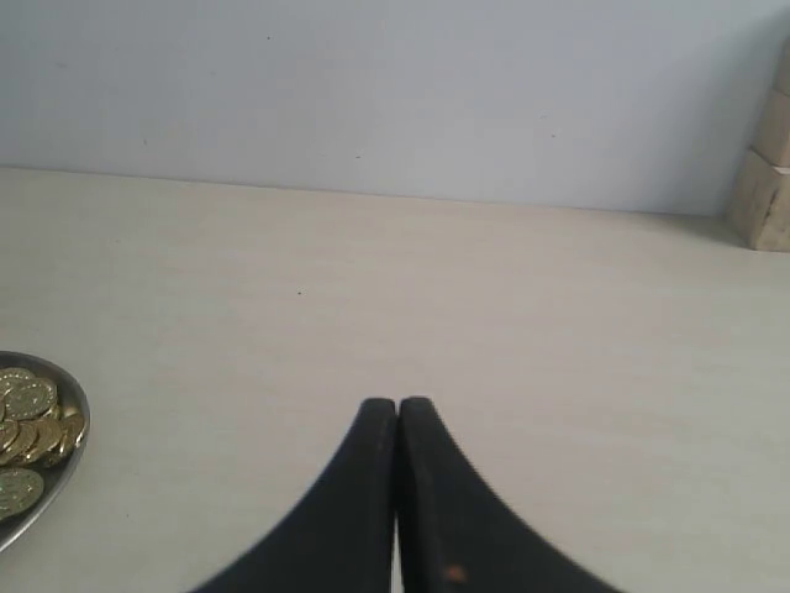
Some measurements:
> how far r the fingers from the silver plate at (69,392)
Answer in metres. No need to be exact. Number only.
0.33
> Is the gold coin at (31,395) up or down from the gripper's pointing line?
down
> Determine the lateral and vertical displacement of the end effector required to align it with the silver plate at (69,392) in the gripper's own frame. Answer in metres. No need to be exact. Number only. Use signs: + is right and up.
-0.20, -0.13
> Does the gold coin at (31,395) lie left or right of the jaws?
left
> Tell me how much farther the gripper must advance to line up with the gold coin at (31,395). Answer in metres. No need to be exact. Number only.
0.23
